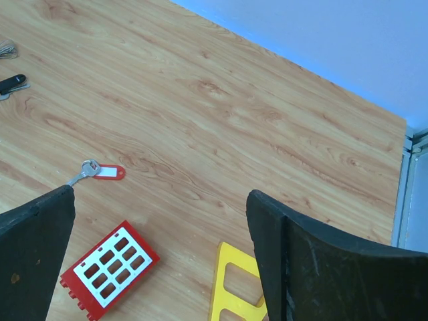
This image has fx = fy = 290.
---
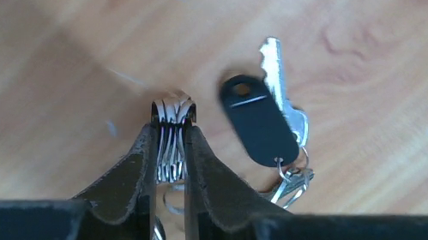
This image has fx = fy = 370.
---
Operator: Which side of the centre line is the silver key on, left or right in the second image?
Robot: right
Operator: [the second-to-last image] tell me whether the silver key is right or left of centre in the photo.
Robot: left
